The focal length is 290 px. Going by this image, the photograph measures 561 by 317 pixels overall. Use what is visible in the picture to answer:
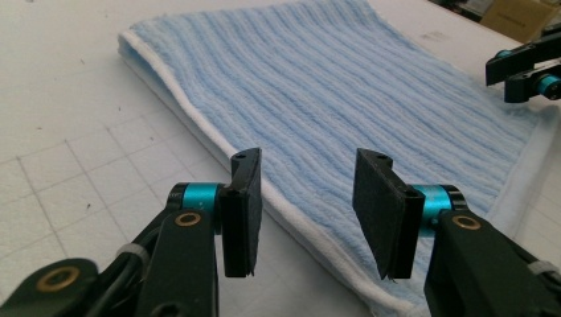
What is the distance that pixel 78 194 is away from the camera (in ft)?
0.42

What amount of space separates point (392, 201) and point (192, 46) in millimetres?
202

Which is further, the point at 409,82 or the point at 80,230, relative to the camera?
the point at 409,82

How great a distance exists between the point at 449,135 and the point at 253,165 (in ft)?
0.64

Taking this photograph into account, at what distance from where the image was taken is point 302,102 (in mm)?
209

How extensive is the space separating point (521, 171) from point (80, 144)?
288 mm

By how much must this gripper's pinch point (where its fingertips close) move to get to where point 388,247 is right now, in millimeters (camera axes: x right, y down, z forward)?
(19, 16, -37)

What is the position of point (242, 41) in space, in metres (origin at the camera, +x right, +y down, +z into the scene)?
(-0.033, -0.102, 0.248)

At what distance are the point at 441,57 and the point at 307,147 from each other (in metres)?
0.25

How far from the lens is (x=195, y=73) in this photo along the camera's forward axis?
0.21 metres

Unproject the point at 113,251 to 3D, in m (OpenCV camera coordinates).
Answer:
(-0.067, 0.037, 0.114)

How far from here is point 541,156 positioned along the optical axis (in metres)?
0.23

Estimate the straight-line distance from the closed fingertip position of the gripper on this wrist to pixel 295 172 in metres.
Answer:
0.05

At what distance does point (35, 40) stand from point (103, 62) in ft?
0.17

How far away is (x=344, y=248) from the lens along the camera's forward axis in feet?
0.45

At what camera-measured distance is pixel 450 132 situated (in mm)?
224

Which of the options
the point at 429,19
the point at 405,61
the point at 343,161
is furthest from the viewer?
the point at 429,19

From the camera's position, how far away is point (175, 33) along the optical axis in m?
0.22

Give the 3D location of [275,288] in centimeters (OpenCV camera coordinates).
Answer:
(-0.2, 5.4, 11.9)

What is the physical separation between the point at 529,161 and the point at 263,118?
208 millimetres

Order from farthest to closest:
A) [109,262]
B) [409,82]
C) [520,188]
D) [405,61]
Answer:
[405,61], [409,82], [520,188], [109,262]

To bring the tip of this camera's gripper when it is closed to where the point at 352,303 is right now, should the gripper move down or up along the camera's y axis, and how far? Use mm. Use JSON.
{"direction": "down", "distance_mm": 54}

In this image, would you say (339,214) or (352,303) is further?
(339,214)

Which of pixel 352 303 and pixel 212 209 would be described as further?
pixel 352 303

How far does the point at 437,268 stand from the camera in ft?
0.23

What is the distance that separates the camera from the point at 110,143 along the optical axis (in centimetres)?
15.1

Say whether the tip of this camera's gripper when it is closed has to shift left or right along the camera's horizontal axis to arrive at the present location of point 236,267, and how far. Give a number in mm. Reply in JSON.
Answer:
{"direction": "left", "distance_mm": 21}
